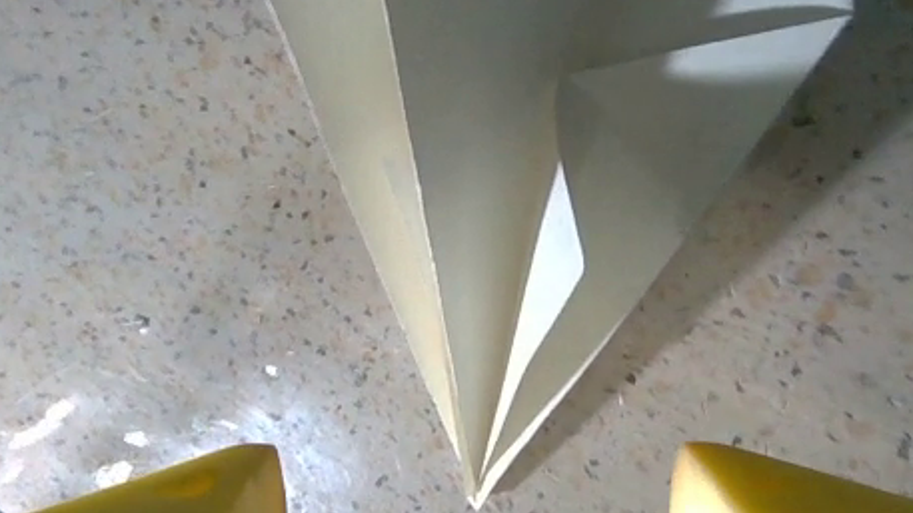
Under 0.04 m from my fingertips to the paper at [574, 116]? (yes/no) No
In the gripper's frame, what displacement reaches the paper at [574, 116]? 0.016 m to the right, 0.027 m up, 0.053 m forward
